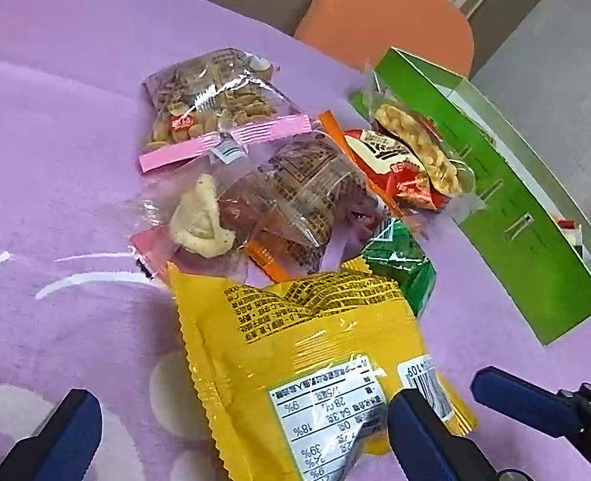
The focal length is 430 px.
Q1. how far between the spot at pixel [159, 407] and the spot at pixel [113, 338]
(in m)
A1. Looks like 0.027 m.

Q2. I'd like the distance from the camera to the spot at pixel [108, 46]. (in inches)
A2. The spot at pixel [108, 46] sits about 9.4 in away.

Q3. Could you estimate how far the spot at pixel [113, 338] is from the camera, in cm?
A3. Looks like 12.8 cm.

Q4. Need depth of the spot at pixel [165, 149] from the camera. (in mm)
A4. Close to 179 mm.

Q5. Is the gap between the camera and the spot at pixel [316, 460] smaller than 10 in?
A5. yes

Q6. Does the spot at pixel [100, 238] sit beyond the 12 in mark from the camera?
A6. no

